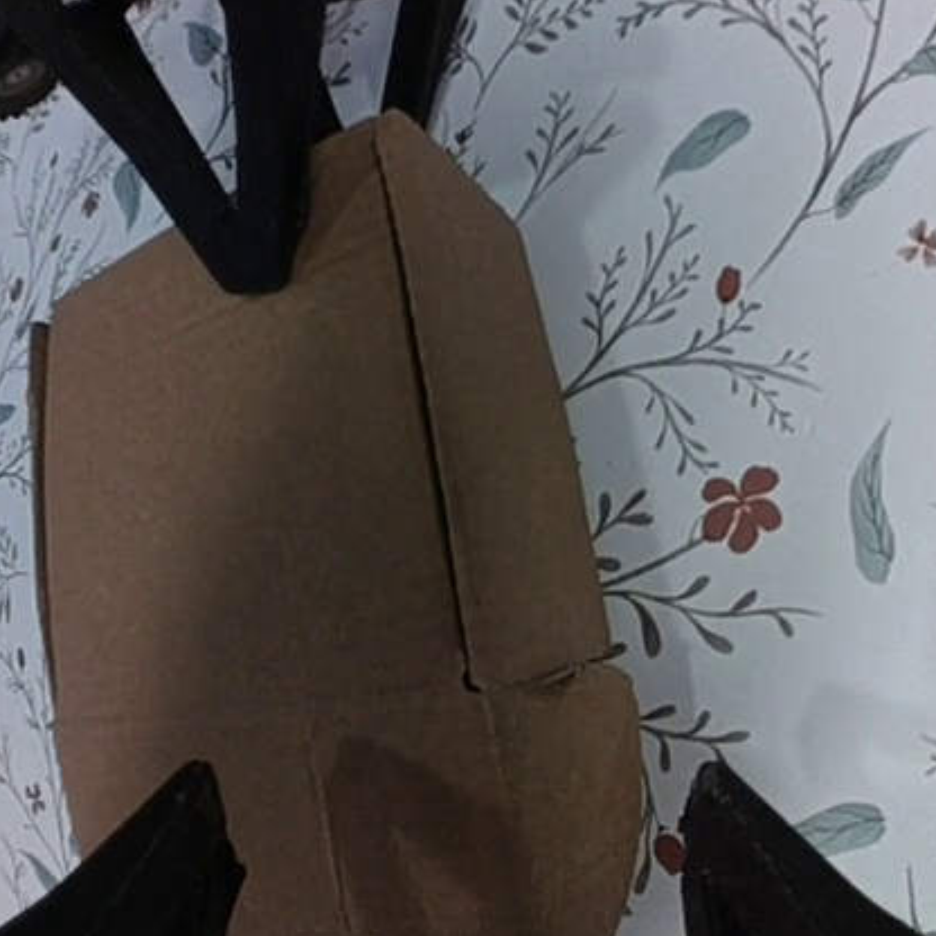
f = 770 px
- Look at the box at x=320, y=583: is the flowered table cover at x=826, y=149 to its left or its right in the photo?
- Right.
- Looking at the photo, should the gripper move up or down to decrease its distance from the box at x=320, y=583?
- Up.
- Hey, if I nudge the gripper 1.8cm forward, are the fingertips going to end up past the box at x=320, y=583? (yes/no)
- No.
